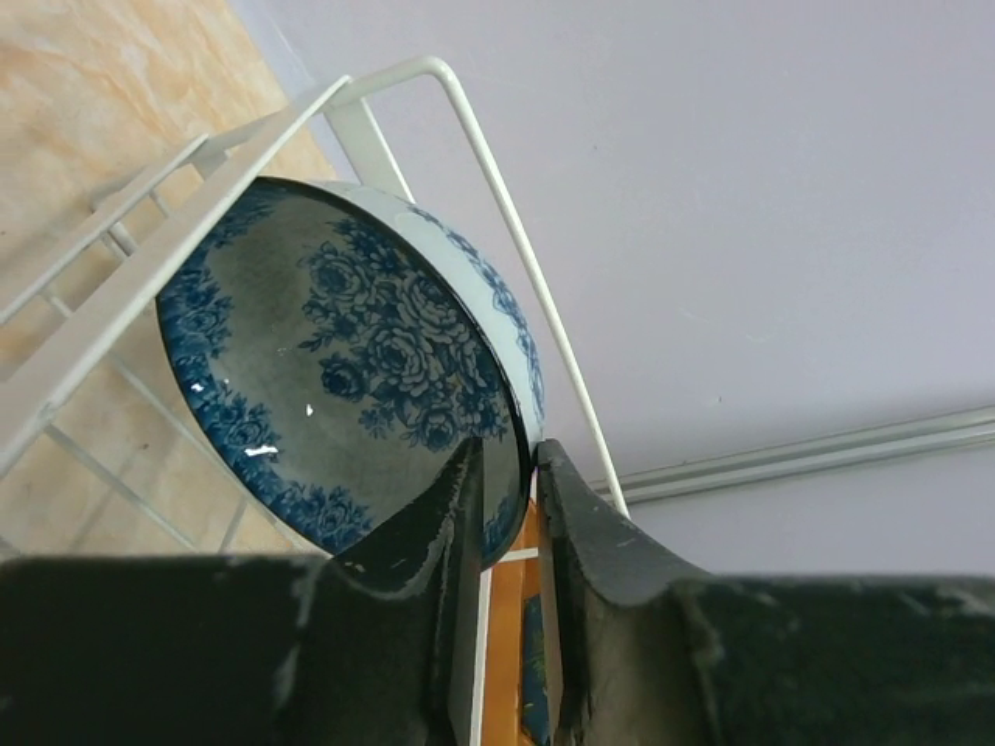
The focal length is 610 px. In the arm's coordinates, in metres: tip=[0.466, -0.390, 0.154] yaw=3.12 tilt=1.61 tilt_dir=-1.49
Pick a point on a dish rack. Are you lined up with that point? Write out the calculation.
Dish rack: at (36, 404)
Going straight down, the gripper lands at: (506, 452)
Gap right in the image ≈ -0.079 m
Gap up in the image ≈ -0.045 m, ignoring height (the point only appears above the landing spot because of the viewpoint)
Image right, in the arm's axes = (cos(yaw), sin(yaw)) = (cos(3.12), sin(3.12)) = (-1.000, 0.022)
Image up, in the arm's axes = (-sin(yaw), cos(yaw)) = (-0.022, -1.000)
Move = gap right * image right + gap up * image up = -0.079 * (-1.000, 0.022) + (-0.045) * (-0.022, -1.000) = (0.080, 0.043) m
Target = tip + move = (0.466, -0.390) + (0.080, 0.043) = (0.546, -0.347) m
Distance to move = sqrt(0.080^2 + 0.043^2) = 0.091 m
Lined up (within 0.02 m)? 0.091 >= 0.02, so no
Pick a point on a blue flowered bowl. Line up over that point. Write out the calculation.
Blue flowered bowl: at (344, 338)
Going straight down, the gripper lands at: (506, 452)
Gap right in the image ≈ -0.017 m
Gap up in the image ≈ 0.043 m
Image right, in the arm's axes = (cos(yaw), sin(yaw)) = (cos(3.12), sin(3.12)) = (-1.000, 0.022)
Image up, in the arm's axes = (-sin(yaw), cos(yaw)) = (-0.022, -1.000)
Move = gap right * image right + gap up * image up = -0.017 * (-1.000, 0.022) + 0.043 * (-0.022, -1.000) = (0.016, -0.043) m
Target = tip + move = (0.466, -0.390) + (0.016, -0.043) = (0.482, -0.433) m
Distance to move = sqrt(0.016^2 + (-0.043)^2) = 0.046 m
Lined up before moving (within 0.02 m)? 0.046 >= 0.02, so no
